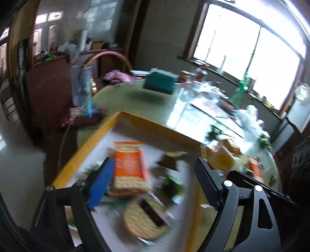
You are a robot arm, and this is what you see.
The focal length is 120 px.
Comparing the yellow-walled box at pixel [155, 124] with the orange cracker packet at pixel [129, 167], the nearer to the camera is the orange cracker packet.
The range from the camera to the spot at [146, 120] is 293 mm.
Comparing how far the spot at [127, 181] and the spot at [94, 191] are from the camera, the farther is the spot at [127, 181].
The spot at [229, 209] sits 46 mm from the camera.
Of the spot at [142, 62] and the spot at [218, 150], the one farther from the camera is the spot at [142, 62].
